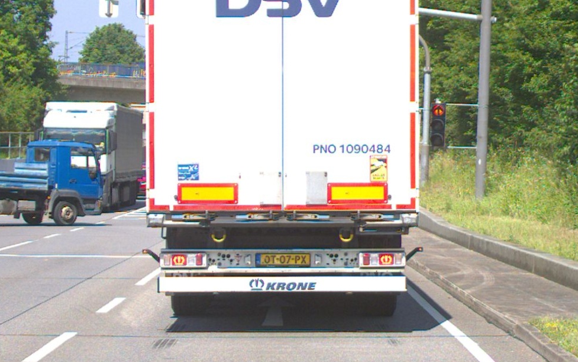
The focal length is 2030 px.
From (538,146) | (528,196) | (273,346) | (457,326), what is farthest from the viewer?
(538,146)

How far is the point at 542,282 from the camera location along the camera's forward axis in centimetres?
2614

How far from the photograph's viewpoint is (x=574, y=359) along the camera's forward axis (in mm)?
15844

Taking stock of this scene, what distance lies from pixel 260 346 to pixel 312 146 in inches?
89.0

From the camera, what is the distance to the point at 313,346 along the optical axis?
17.9 metres

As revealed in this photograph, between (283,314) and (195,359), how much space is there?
17.9 feet

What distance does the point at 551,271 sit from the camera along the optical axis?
96.2ft

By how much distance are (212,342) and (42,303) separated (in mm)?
5467

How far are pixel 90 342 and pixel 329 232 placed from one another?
4.63 meters

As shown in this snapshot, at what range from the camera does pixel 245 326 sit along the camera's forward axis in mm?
20052

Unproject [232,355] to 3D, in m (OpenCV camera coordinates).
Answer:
(-0.47, 1.44, 16.89)

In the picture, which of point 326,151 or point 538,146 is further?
point 538,146

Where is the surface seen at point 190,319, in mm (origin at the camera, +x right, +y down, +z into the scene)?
(-1013, 1413, 20837)

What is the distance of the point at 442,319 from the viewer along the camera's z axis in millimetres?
21016

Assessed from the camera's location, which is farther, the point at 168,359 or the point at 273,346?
the point at 273,346

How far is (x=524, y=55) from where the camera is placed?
191ft

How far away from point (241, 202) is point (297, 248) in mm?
2075

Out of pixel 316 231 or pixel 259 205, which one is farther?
pixel 316 231

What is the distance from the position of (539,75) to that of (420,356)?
41300 mm

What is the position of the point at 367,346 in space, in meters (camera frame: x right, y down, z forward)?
(0.69, 1.44, 17.80)

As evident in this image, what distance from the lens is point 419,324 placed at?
20486mm

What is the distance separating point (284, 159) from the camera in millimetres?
19066

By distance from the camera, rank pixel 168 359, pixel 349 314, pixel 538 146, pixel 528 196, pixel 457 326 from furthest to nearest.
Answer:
pixel 538 146 > pixel 528 196 > pixel 349 314 > pixel 457 326 > pixel 168 359
